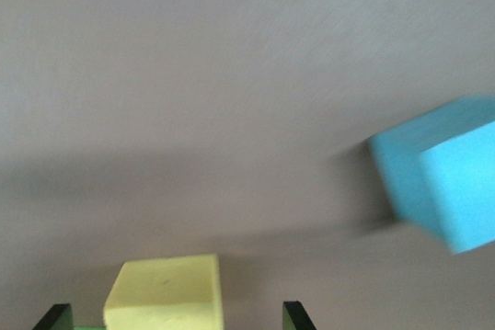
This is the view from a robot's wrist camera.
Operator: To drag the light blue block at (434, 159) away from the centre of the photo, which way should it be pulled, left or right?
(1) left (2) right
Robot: (2)
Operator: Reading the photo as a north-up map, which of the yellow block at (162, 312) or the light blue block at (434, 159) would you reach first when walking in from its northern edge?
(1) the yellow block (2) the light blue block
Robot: (2)
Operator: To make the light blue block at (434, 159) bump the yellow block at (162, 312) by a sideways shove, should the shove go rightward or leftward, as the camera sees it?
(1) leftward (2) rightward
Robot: (1)
